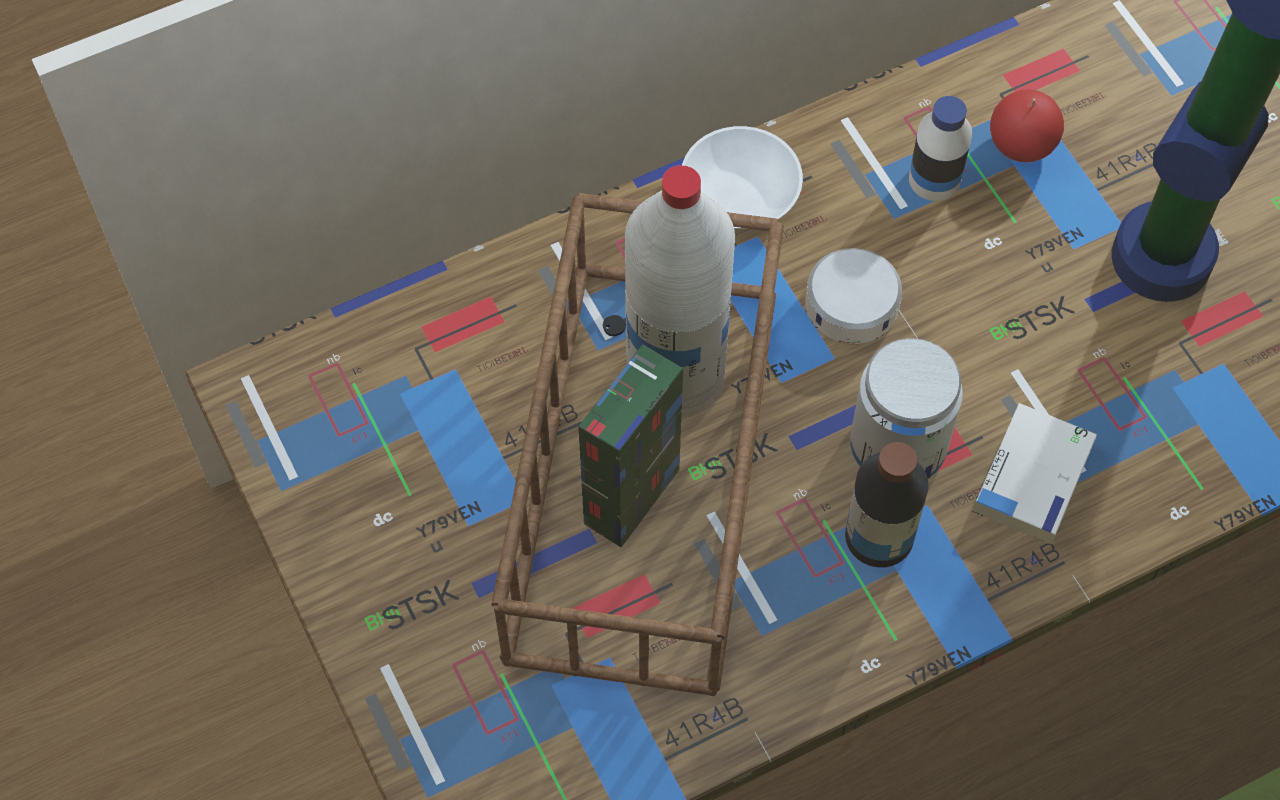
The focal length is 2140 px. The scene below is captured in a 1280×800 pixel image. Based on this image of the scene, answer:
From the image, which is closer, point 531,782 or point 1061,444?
point 531,782

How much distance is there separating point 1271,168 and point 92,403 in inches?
57.29

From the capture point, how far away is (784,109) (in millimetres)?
2520

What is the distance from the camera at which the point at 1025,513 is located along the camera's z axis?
182.3 cm

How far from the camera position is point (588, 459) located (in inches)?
67.68

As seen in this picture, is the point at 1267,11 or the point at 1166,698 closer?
the point at 1267,11

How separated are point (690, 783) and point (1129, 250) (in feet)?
2.07

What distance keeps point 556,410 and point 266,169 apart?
0.46 m

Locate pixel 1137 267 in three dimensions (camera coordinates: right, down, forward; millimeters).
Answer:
(448, -119, 1923)

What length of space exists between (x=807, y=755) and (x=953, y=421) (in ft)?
2.57

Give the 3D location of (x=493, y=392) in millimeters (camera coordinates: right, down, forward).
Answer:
(-130, -7, 1902)

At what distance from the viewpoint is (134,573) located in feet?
8.41

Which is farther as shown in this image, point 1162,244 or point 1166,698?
point 1166,698

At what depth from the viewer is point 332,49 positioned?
2031mm

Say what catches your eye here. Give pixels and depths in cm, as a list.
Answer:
- bowl [747, 171]: 200.7 cm
- bottle [886, 506]: 172.7 cm

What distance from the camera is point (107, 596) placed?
254.9 centimetres

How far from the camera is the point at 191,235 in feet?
7.11

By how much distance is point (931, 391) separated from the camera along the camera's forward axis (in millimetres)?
1763
